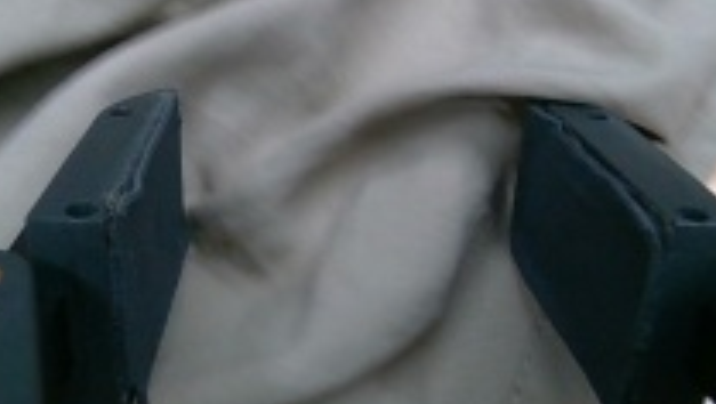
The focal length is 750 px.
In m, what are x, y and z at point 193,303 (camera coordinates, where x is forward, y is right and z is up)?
(0.097, -0.022, -0.013)

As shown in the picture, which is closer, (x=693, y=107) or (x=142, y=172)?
(x=142, y=172)

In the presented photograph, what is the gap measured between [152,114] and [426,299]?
41mm

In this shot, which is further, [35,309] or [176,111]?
[176,111]

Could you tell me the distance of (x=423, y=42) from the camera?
11.4cm

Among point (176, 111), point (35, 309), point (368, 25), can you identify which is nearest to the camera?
point (35, 309)

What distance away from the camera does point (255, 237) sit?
0.100 meters

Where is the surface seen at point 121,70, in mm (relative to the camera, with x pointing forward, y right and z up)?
(107, -35, 20)

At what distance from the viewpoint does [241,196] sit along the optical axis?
3.97 inches

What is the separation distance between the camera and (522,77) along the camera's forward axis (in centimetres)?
10.4

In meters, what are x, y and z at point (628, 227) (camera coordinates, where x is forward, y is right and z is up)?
(0.077, 0.027, -0.002)

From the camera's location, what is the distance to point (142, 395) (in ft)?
0.258

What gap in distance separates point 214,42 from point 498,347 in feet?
0.190

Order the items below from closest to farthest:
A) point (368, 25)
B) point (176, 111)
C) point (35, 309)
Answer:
point (35, 309) → point (176, 111) → point (368, 25)

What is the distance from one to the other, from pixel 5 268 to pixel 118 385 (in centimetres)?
1.6

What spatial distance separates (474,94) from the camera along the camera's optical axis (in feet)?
0.349

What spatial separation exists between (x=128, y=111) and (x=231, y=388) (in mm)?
36

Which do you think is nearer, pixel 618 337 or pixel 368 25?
pixel 618 337

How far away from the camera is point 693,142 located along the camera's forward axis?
0.344ft

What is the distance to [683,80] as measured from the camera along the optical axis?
0.106 meters

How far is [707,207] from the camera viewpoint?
7.5 centimetres

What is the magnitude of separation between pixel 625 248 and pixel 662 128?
3.5 centimetres
